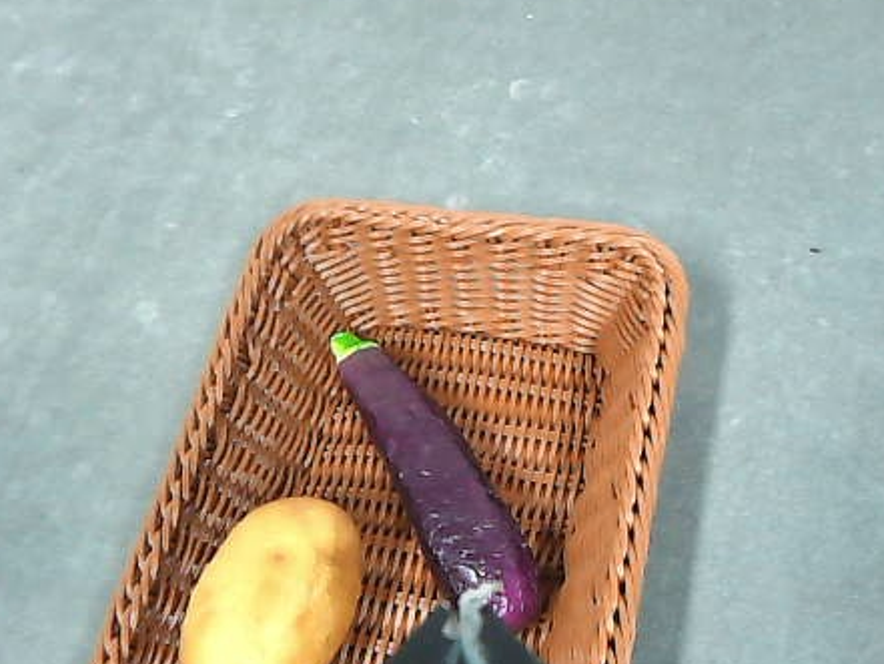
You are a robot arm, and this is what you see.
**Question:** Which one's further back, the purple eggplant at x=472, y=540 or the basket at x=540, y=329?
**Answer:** The basket

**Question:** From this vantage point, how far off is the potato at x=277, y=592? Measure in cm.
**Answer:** 33.2 cm

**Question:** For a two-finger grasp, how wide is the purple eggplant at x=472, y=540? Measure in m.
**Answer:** 0.033 m

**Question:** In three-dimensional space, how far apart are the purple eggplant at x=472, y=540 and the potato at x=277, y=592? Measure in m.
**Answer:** 0.076 m

